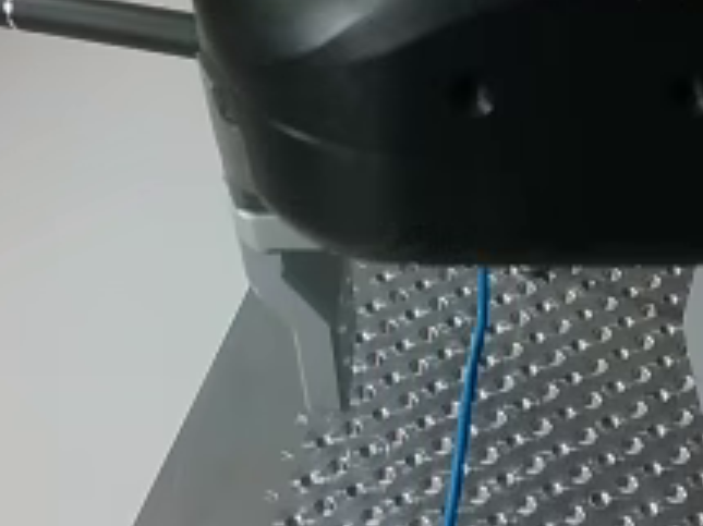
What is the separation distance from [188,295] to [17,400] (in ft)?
0.924

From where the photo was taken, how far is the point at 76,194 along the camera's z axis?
1.688m

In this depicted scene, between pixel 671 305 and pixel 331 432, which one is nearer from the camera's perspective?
pixel 331 432

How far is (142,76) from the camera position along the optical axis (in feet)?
6.209

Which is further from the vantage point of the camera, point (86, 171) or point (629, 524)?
point (86, 171)

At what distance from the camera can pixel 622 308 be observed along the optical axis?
18.53 inches

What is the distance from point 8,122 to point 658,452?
161.6 centimetres

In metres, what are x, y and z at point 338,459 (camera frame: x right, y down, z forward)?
(-0.006, 0.083, 0.420)

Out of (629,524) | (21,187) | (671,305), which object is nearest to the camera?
(629,524)

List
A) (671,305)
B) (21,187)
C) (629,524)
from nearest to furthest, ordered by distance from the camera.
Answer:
(629,524)
(671,305)
(21,187)

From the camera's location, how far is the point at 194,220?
1.641 m

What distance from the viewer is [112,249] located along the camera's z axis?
160.5 cm

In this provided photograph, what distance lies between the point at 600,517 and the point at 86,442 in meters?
1.100

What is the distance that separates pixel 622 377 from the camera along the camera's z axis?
44.2cm

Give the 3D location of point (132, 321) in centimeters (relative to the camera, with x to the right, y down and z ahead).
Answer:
(-32.4, 8.9, 151.6)

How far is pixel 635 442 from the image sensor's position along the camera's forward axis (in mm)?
419

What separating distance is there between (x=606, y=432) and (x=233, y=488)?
16.1 centimetres

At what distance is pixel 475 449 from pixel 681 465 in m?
0.088

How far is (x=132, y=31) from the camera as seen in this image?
2.301 feet

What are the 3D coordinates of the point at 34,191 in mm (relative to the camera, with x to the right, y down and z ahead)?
(-514, -115, 1696)

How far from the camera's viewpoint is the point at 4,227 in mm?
1646

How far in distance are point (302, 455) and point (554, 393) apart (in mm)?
116

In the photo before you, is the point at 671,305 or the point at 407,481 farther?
the point at 671,305
